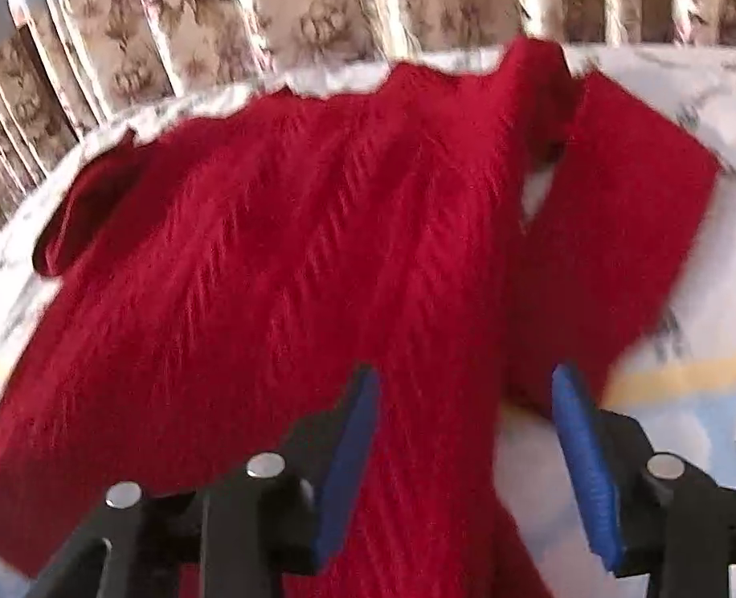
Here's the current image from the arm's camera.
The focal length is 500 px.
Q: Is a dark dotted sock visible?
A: No.
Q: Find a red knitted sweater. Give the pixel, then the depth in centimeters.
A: (318,277), 30.6 centimeters
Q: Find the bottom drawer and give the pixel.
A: I can't see the bottom drawer here.
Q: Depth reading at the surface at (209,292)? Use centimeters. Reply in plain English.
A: About 32.2 centimeters.
